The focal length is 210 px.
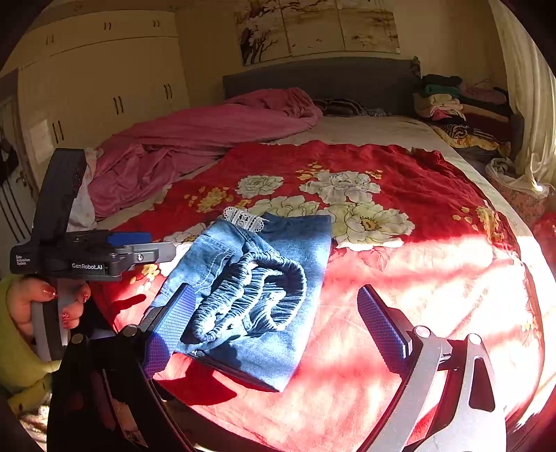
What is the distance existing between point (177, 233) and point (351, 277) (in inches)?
12.31

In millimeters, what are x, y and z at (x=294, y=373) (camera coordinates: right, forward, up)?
(17, 162, -133)

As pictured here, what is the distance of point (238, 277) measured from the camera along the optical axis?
19.4 cm

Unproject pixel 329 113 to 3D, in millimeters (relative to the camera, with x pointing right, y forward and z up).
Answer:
(459, 1597, 976)

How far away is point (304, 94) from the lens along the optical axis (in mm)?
1254

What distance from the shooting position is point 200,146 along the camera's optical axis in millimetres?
771

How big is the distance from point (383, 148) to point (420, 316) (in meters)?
0.608

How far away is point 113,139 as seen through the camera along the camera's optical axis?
0.670m

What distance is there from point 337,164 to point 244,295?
18.01 inches

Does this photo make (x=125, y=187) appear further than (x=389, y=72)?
No

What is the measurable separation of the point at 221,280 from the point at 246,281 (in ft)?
0.135

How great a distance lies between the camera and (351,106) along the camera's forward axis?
1.545 metres

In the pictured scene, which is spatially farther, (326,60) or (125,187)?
(326,60)

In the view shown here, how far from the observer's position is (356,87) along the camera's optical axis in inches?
63.22

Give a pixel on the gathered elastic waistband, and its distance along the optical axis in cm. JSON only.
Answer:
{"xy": [257, 296], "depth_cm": 19.4}

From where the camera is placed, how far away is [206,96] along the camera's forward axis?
93.50 inches

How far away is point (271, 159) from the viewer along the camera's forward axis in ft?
2.198

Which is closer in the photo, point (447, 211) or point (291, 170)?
point (447, 211)
